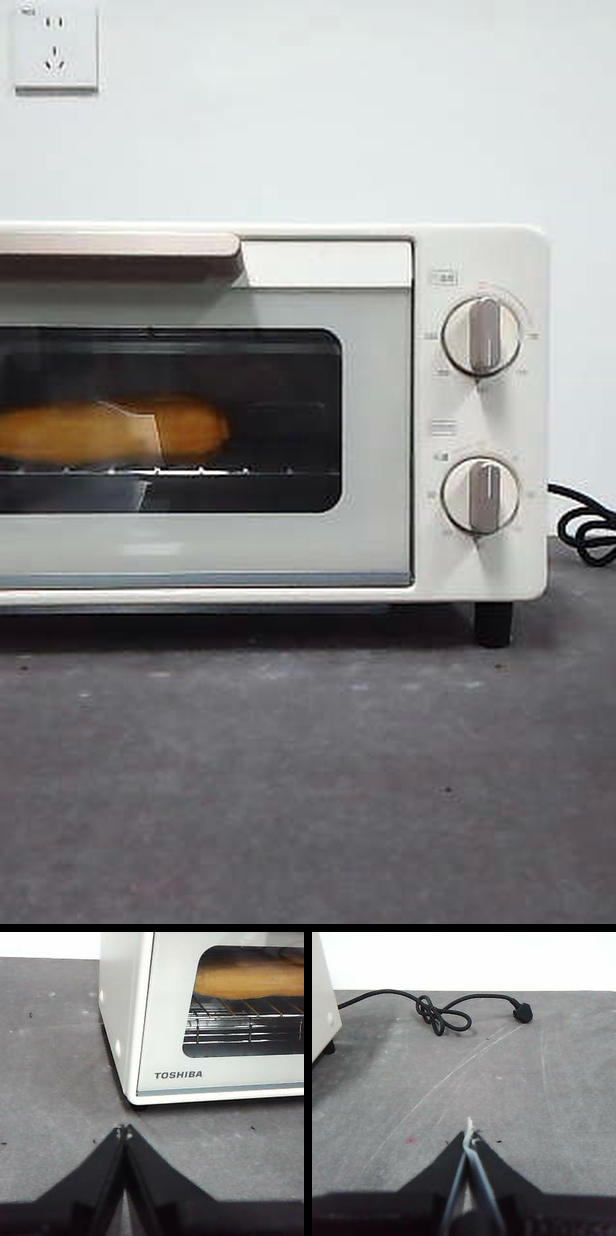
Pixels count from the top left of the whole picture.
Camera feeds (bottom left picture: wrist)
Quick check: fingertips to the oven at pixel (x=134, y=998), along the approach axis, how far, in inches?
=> 5.3in
